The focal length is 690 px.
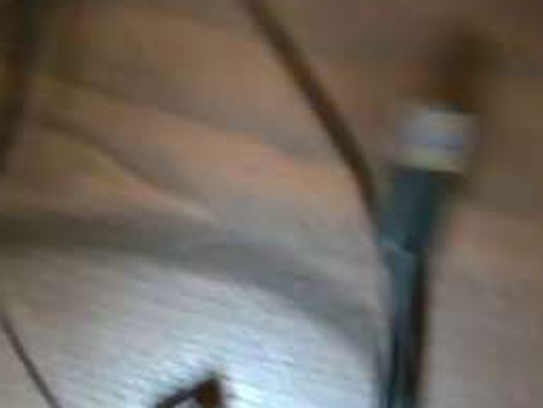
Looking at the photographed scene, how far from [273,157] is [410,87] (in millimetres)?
36

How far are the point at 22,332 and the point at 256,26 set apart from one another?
11.5cm

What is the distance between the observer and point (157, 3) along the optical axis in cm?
18.6

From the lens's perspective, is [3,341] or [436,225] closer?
[436,225]

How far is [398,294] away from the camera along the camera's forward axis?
0.572 ft

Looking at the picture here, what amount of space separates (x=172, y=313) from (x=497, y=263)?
0.08 m

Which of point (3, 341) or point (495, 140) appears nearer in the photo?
point (495, 140)

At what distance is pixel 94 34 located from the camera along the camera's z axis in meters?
0.19

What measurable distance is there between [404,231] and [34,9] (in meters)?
0.12

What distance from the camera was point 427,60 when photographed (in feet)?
0.56

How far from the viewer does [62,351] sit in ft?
0.66

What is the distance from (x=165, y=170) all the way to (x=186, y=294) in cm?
3.5

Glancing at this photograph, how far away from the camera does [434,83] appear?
0.17m

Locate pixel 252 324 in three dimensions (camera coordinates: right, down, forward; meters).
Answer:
(-0.006, 0.032, 0.184)

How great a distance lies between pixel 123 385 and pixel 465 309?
0.10 meters

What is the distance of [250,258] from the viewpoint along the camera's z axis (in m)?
0.18

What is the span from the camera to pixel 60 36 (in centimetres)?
19.4

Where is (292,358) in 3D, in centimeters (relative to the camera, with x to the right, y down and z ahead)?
(0.5, 4.1, 18.2)

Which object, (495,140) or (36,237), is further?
(36,237)

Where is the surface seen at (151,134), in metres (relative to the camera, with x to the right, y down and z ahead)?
(-0.034, -0.019, 0.189)

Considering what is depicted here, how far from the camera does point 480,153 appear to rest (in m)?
0.17
